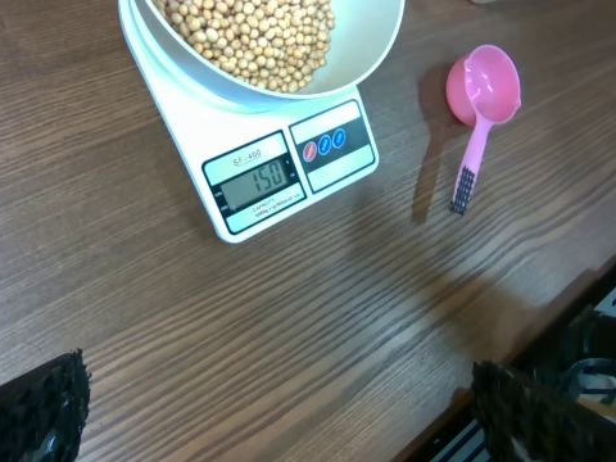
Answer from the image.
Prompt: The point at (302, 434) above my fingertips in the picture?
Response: No.

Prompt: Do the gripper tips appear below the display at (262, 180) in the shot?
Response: Yes.

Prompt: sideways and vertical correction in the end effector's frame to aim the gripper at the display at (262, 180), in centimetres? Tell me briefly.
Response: The gripper should go 2.1 centimetres left and 2.7 centimetres down.

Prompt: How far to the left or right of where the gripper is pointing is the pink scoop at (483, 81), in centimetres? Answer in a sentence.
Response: The side-to-side move that centers the gripper on the pink scoop at (483, 81) is 18.8 centimetres right.

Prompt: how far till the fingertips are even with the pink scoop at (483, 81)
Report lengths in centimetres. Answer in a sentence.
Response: The approach depth from the fingertips to the pink scoop at (483, 81) is about 36.1 centimetres.

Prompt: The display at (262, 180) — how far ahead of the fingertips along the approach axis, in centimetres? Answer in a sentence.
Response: In the gripper's forward direction, the gap from the tips to the display at (262, 180) measures 21.6 centimetres.

